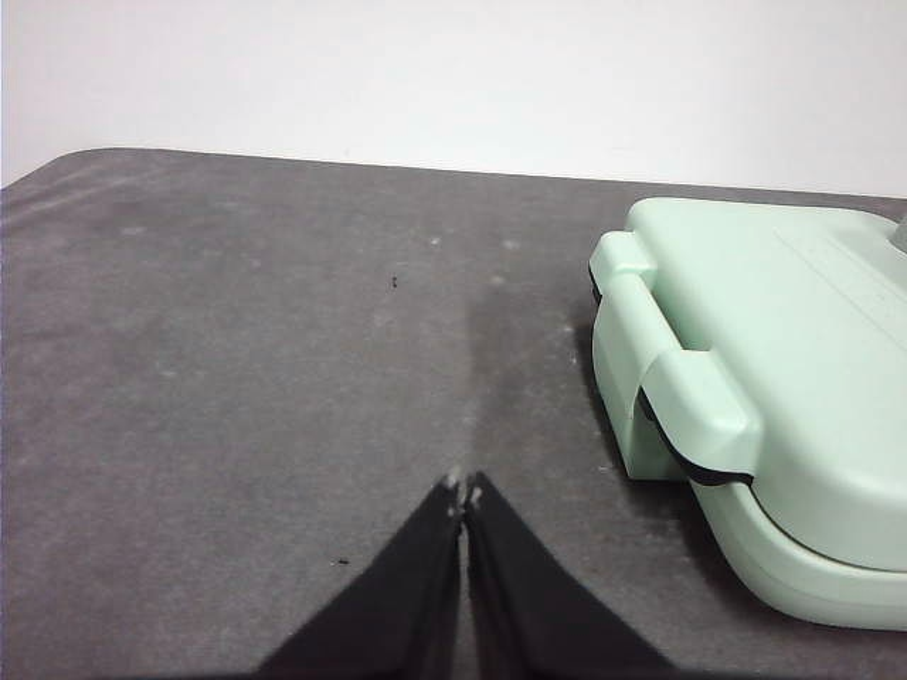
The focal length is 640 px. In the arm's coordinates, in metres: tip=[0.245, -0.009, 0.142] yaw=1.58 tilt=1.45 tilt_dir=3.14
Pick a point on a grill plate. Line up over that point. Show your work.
Grill plate: at (771, 383)
Where the gripper would land: below the image
Gap right in the image ≈ 0.110 m
Gap up in the image ≈ 0.100 m
Image right, in the arm's axes = (cos(yaw), sin(yaw)) = (cos(1.58), sin(1.58)) = (-0.009, 1.000)
Image up, in the arm's axes = (-sin(yaw), cos(yaw)) = (-1.000, -0.009)
Move = gap right × image right + gap up × image up = 0.110 × (-0.009, 1.000) + 0.100 × (-1.000, -0.009) = (-0.101, 0.109) m
New position = tip + move = (0.245, -0.009) + (-0.101, 0.109) = (0.144, 0.100) m
Distance to move = √((-0.101)² + 0.109²) = 0.149 m
Lined up before the move (within 0.02 m)? 0.149 ≥ 0.02, so no
